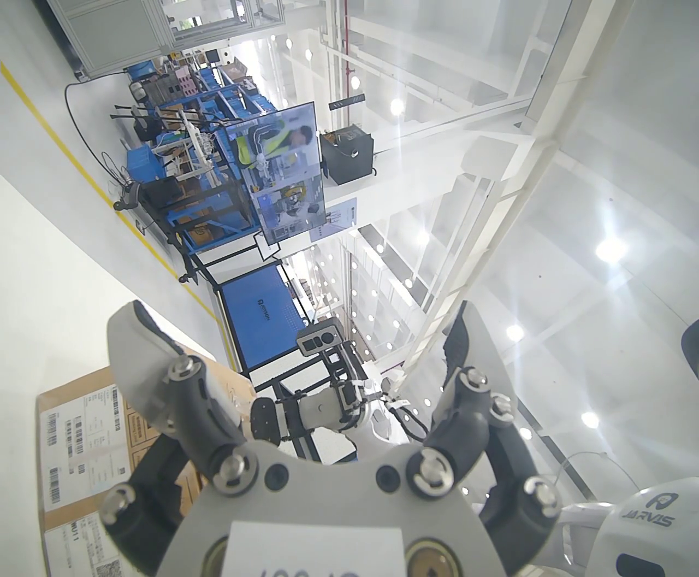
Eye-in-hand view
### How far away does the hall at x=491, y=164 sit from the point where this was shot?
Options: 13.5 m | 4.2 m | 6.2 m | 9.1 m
4.2 m

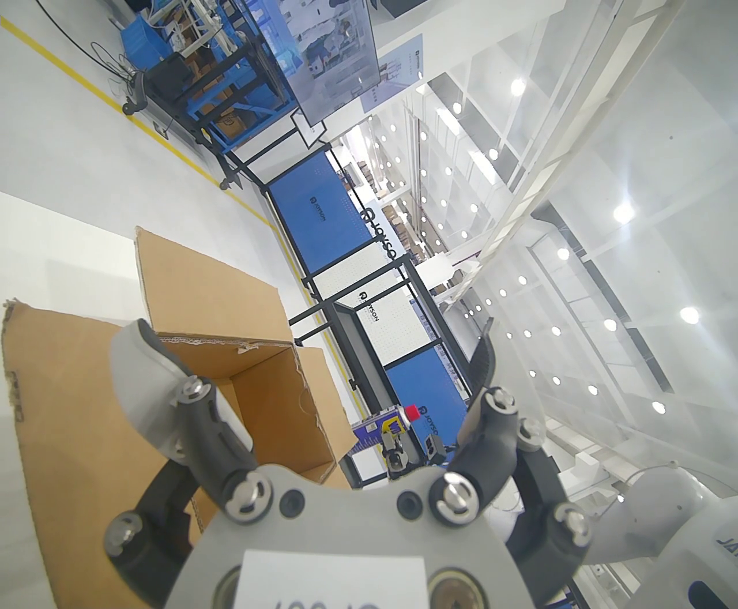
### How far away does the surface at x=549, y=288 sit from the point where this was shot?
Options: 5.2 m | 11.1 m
5.2 m

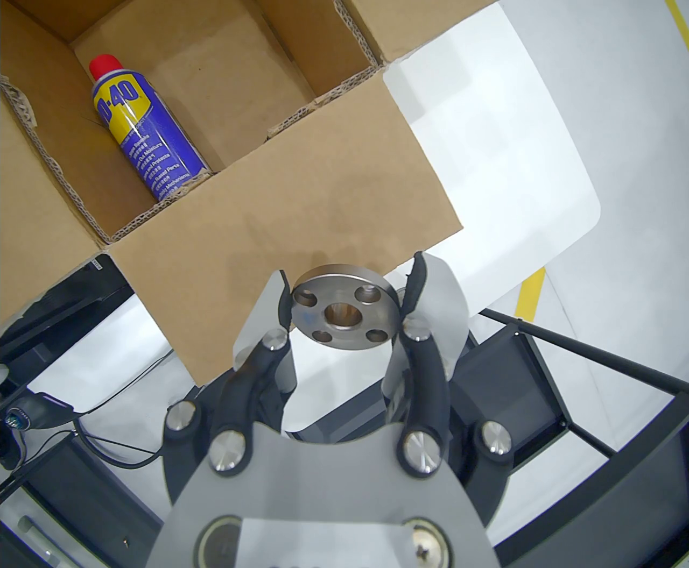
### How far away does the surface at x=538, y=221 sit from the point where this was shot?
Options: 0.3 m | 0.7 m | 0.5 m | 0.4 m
0.4 m

